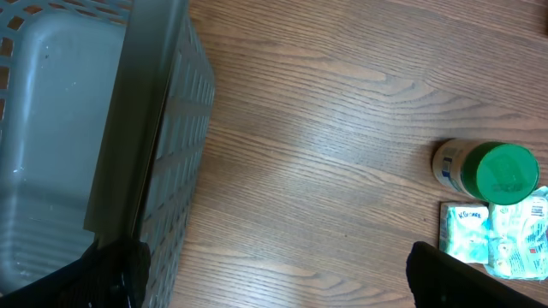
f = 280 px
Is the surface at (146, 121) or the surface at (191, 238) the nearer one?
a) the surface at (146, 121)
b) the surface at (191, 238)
a
